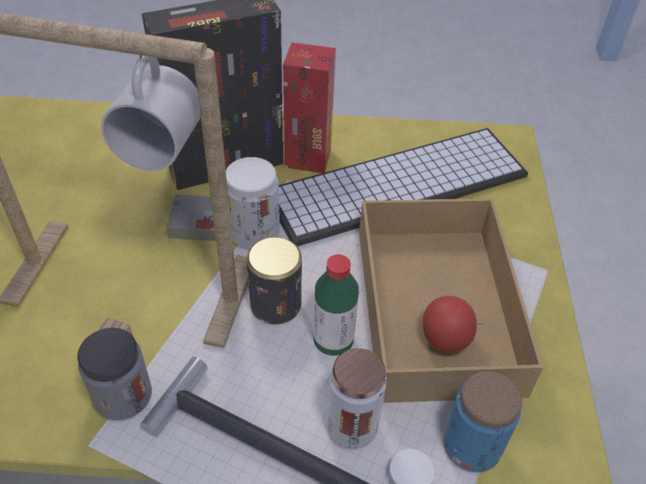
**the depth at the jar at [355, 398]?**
Somewhere near 80.2 centimetres.

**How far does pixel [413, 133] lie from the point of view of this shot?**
Somewhere near 131.0 centimetres.

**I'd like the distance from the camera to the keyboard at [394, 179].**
Depth: 120.2 centimetres.

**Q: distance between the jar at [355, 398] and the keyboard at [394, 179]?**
I'd say 49.5 centimetres.

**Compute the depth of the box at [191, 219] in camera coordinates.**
The depth is 111.6 centimetres.

